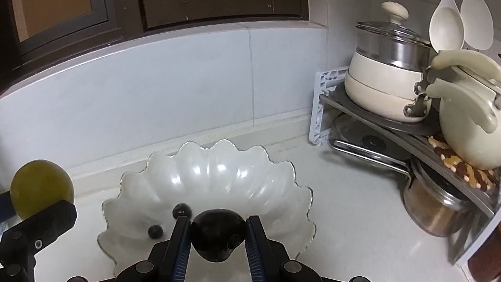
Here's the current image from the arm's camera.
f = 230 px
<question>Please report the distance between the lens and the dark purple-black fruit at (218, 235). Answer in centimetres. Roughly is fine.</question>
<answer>11</answer>
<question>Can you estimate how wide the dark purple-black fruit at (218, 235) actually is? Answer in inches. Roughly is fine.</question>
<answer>1</answer>
